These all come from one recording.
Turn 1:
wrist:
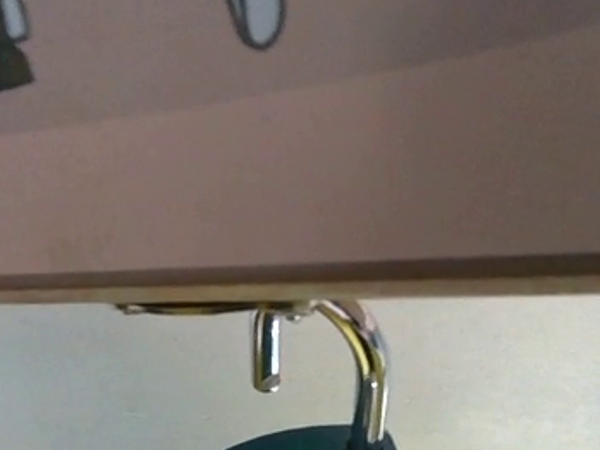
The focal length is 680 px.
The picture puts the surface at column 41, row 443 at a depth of 7.0 inches.
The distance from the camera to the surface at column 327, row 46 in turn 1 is 1.9 inches.
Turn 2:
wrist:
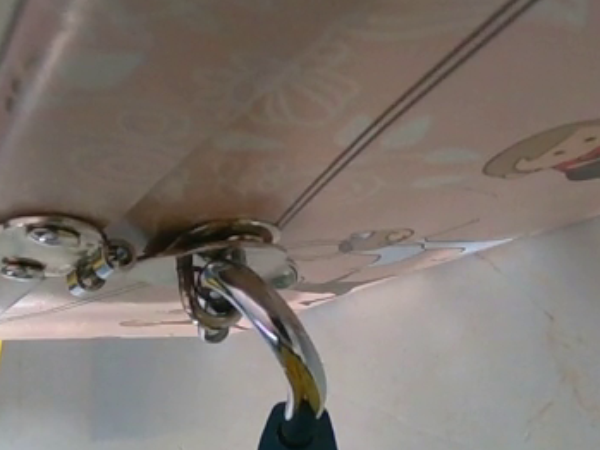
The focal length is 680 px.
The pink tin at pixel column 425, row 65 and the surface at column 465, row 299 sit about 3.1 inches from each other.
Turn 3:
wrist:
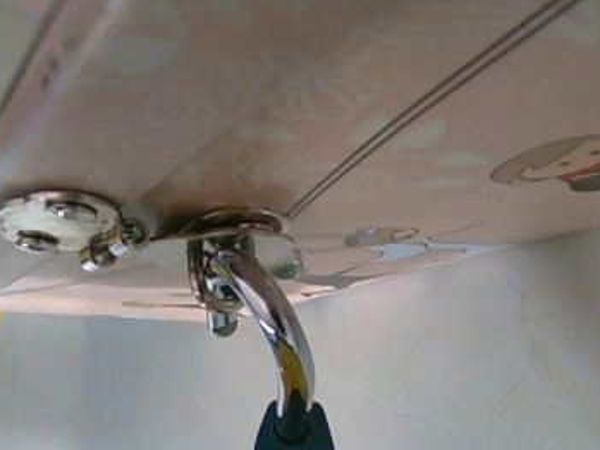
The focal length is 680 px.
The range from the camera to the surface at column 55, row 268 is 4.0 inches.
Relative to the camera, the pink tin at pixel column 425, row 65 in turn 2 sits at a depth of 1.9 inches.
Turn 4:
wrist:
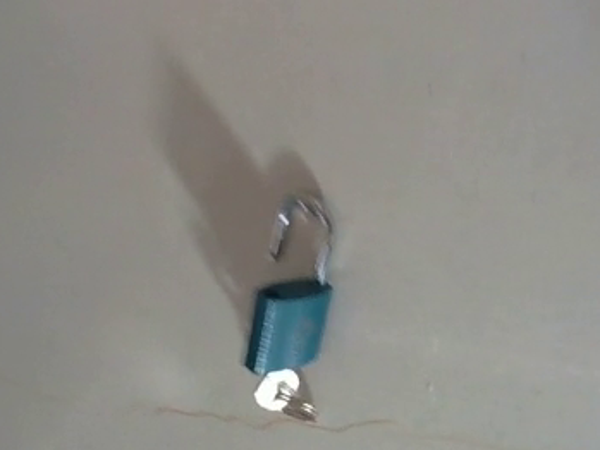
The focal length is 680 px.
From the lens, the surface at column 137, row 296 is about 9.4 inches away.
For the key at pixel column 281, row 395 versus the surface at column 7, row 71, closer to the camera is the key at pixel column 281, row 395.
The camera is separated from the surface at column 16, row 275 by 10.8 inches.
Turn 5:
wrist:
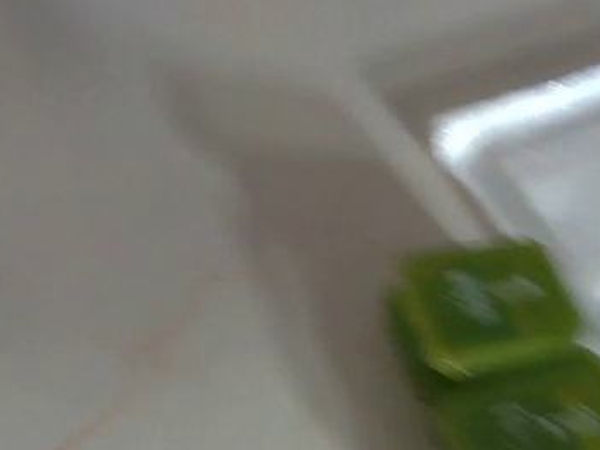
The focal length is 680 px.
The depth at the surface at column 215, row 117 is 8.4 inches.
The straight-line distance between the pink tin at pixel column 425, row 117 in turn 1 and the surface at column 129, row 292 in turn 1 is 1.2 inches.
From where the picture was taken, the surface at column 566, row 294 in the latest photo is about 6.2 inches away.
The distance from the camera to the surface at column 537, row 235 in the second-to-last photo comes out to 6.4 inches.
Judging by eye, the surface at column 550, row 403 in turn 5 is 5.7 inches from the camera.
